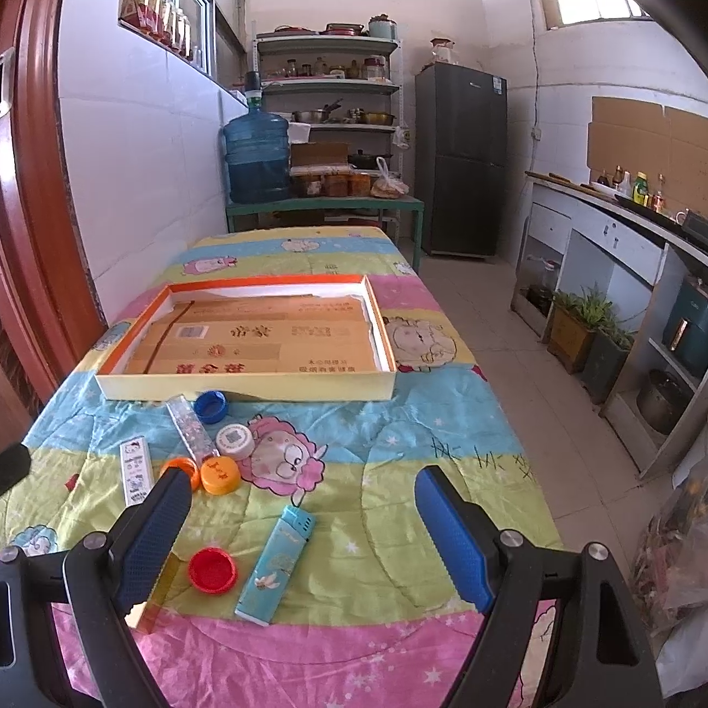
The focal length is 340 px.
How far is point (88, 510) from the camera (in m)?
0.212
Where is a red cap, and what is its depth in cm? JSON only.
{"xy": [211, 569], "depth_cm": 18.4}
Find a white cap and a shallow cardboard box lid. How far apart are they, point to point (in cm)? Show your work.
White cap: pixel (234, 440), depth ≈ 25.9 cm
Shallow cardboard box lid: pixel (249, 388), depth ≈ 30.0 cm
Offset across the image ≈ 4.0 cm
Depth offset = 30.0 − 25.9 = 4.1 cm
Straight-line distance = √(offset across the image² + depth offset²) = √(4.0² + 4.1²) = 5.7 cm
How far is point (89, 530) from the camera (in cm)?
20.0
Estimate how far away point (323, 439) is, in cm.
27.2
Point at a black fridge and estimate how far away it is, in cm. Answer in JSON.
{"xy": [464, 167], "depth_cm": 175.7}
